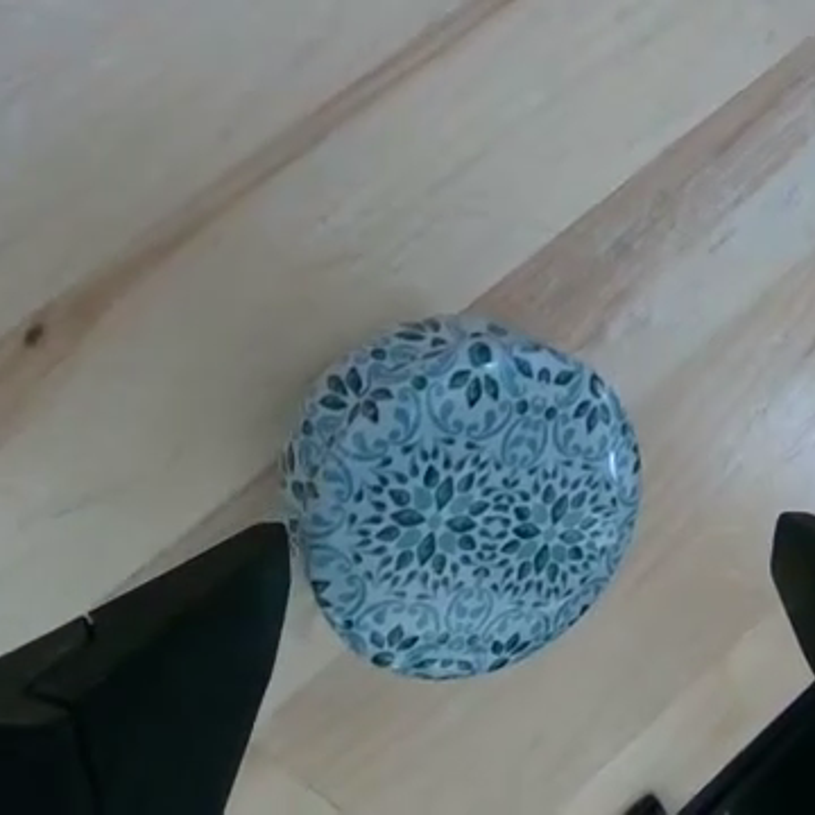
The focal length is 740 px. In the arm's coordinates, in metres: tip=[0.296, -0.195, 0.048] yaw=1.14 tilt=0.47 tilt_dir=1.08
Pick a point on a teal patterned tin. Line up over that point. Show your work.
Teal patterned tin: pixel (462, 492)
Where the gripper would land: (485, 506)
Offset right in the picture: about -0.003 m
Offset up in the picture: about 0.003 m
Picture right, in the arm's axes = (cos(yaw), sin(yaw)) = (cos(1.14), sin(1.14)) = (0.418, 0.909)
Picture up, in the arm's axes = (-sin(yaw), cos(yaw)) = (-0.909, 0.418)
Move = offset right * picture right + offset up * picture up = -0.003 * (0.418, 0.909) + 0.003 * (-0.909, 0.418) = (-0.004, -0.001) m
Target = tip + move = (0.296, -0.195) + (-0.004, -0.001) = (0.292, -0.196) m
Length of the move = sqrt((-0.004)^2 + (-0.001)^2) = 0.004 m
Lined up already (within 0.02 m)? 0.004 < 0.02, so yes
